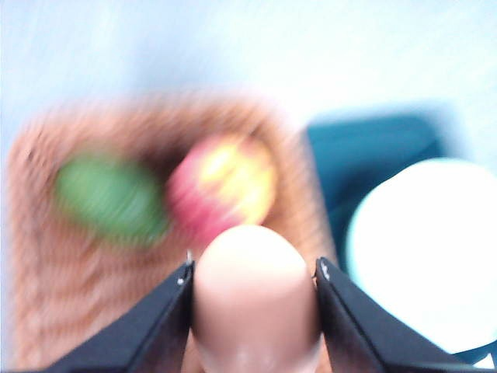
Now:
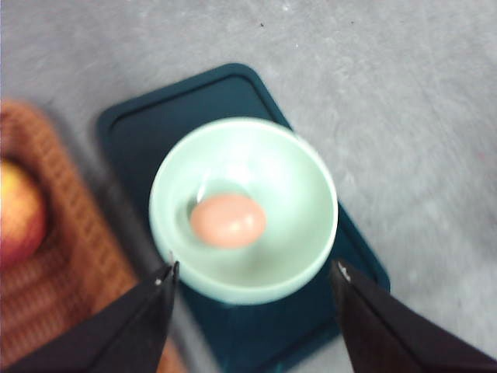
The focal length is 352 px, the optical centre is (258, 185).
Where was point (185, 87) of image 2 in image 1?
[380, 122]
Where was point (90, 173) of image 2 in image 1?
hidden
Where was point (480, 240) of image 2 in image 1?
out of view
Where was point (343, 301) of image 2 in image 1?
on the gripper
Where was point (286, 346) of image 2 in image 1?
out of view
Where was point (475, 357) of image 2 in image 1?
on the gripper
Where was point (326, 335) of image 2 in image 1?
out of view
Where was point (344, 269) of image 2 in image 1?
on the gripper
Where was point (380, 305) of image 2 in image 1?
on the gripper
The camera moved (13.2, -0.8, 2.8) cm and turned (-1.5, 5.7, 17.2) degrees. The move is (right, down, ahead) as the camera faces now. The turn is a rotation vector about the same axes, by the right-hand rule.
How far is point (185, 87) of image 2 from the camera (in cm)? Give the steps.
Match in image 1: (380, 122)
Lens distortion: small
With the camera's turn undone = (380, 122) rotated by (1.5, -5.7, -17.2) degrees = (318, 87)
Parallax in x = 318 - 185 = 133 px
Pixels from centre = 318 - 258 = 60 px
Depth = (focal length * move right - pixels from centre * move ahead) / parallax = (352 * 13.2 - 60 * 2.8) / 133 = (4646.4 - 168) / 133 = 4478.4 / 133 = 33.7 cm
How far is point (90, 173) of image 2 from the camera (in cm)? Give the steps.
Match in image 1: hidden, so can't triangulate
Depth by eye: about 30.2 cm
